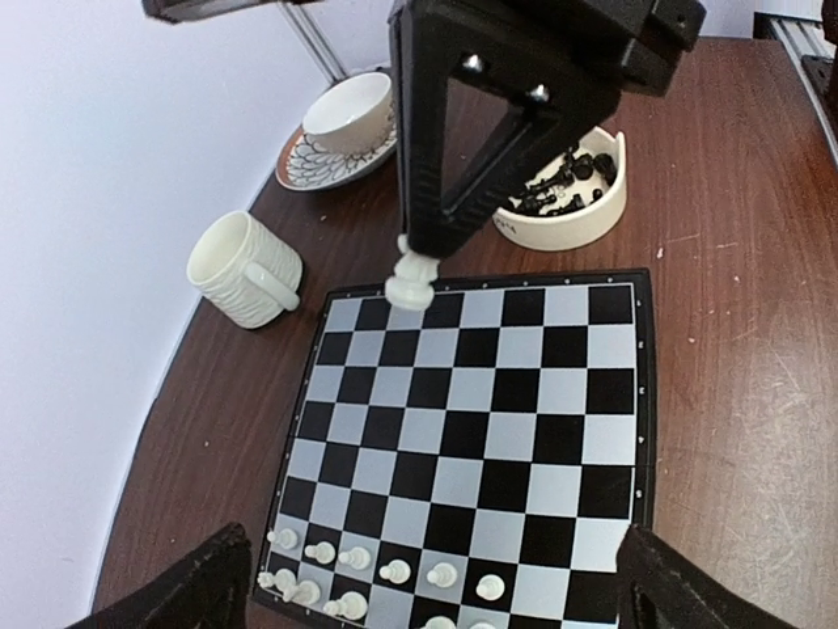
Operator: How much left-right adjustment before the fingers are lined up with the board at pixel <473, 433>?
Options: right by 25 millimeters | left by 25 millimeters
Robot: right by 25 millimeters
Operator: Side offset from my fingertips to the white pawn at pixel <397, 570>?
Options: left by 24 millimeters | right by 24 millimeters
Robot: left by 24 millimeters
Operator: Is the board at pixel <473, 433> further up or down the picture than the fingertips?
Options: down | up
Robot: up
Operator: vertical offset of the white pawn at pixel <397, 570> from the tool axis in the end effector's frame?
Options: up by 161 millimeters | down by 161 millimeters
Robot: down by 161 millimeters
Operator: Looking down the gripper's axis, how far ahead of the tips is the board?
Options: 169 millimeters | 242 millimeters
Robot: 169 millimeters
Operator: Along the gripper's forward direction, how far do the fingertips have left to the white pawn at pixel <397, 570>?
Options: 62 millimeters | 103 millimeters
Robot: 103 millimeters
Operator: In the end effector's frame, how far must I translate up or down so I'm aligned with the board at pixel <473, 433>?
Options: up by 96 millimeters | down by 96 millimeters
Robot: down by 96 millimeters
